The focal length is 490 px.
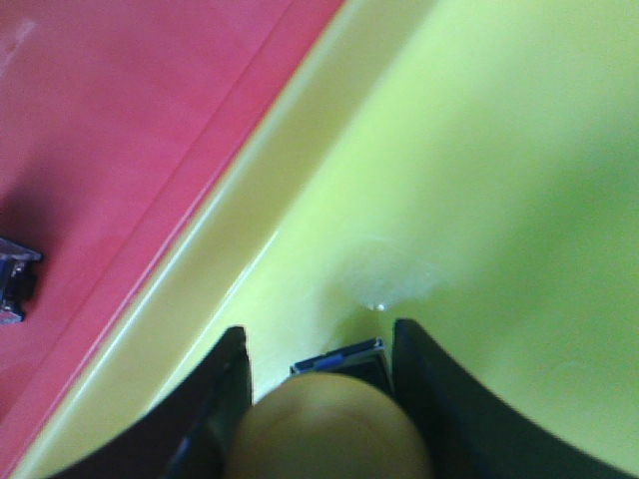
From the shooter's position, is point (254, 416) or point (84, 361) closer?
point (254, 416)

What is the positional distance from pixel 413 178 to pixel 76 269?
139mm

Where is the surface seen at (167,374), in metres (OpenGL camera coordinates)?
(-0.056, -0.055, -0.187)

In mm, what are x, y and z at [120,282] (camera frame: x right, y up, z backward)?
(-64, -18, -161)

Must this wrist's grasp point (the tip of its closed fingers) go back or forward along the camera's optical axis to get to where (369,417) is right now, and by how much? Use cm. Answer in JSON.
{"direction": "back", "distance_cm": 3.2}

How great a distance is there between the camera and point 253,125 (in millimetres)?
155

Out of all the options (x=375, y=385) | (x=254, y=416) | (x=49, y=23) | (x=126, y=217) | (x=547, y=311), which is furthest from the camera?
(x=49, y=23)

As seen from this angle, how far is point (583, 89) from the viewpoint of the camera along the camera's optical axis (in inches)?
6.30

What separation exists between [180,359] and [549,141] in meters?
0.151

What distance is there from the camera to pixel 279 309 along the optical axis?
0.179 meters

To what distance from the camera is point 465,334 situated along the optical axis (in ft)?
0.532

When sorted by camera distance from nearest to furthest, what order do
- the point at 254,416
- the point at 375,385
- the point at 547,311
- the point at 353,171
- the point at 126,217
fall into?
the point at 254,416 < the point at 375,385 < the point at 547,311 < the point at 353,171 < the point at 126,217

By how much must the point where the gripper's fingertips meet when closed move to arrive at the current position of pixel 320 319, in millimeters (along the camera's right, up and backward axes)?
(-1, -1, -58)

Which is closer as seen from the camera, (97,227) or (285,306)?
(285,306)

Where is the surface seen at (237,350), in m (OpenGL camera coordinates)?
(-0.016, -0.025, -0.099)

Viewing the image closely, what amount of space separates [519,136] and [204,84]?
0.390 ft

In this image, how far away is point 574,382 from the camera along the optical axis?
15.3cm

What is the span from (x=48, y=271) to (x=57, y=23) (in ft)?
0.355

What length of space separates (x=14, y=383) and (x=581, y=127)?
0.236m

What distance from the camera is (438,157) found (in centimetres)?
16.9

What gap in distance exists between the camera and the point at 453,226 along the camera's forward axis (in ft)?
0.543

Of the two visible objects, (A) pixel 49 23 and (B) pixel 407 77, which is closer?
(B) pixel 407 77

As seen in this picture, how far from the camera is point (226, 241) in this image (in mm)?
169

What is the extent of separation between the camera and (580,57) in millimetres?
161

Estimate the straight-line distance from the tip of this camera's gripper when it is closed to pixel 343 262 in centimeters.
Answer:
6.1

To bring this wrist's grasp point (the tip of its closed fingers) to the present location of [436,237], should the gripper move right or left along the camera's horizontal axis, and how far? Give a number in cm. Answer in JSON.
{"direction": "right", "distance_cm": 3.8}

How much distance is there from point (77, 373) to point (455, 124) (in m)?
0.151
